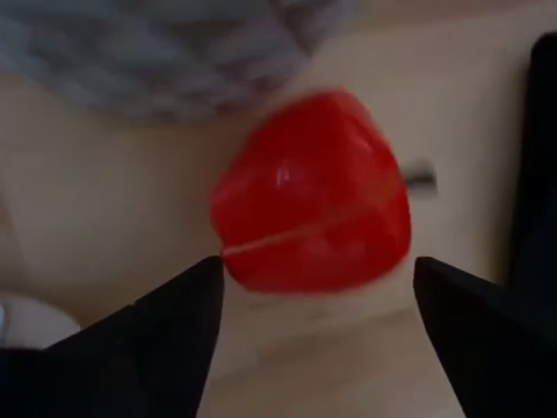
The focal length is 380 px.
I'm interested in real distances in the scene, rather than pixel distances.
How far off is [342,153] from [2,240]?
4.37 inches

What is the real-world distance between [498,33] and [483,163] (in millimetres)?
55

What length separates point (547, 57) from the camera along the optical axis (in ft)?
0.498

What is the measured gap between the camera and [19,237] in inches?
4.82

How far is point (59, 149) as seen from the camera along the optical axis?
12.4 centimetres

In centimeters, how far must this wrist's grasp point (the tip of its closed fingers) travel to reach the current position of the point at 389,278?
5.3

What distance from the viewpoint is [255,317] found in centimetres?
14.0

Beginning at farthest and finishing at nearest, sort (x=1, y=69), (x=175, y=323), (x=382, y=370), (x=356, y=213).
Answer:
(x=382, y=370)
(x=1, y=69)
(x=356, y=213)
(x=175, y=323)

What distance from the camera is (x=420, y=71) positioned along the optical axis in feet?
0.489

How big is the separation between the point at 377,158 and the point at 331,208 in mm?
17

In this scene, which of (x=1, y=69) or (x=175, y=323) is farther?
(x=1, y=69)

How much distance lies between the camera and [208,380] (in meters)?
0.137

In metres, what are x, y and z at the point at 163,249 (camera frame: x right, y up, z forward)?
(-0.040, -0.014, 0.132)

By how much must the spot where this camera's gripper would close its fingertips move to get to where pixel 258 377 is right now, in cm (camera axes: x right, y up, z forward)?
(-2.0, -4.4, 3.2)

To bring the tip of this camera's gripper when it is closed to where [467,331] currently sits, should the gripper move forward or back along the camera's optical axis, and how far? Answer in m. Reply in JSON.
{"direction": "back", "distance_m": 0.029}

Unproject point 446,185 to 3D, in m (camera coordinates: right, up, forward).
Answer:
(0.070, 0.010, 0.154)

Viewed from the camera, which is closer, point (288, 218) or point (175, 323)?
point (175, 323)

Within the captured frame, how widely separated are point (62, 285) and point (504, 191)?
0.177 metres

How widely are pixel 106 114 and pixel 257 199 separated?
0.220 ft

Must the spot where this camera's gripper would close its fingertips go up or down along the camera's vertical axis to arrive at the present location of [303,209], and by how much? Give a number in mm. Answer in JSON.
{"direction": "up", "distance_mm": 20}

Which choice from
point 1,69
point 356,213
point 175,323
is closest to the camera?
point 175,323

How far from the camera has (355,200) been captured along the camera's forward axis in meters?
0.092

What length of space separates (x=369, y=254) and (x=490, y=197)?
0.093 m

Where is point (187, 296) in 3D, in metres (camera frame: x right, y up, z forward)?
(-0.019, -0.018, 0.079)

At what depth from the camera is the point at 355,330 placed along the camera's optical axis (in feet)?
0.487

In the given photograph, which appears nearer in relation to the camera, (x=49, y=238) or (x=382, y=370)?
(x=49, y=238)

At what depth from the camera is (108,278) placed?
12.8 centimetres
